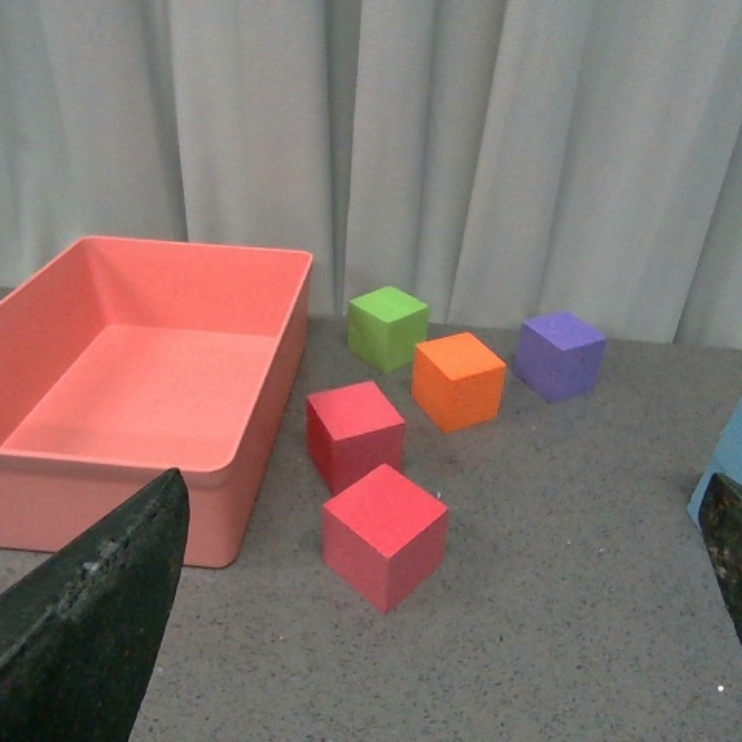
fingertip plane to the block at (384,524)	21 centimeters
claw alignment to the block at (384,524)	1 centimeter left / 21 centimeters down
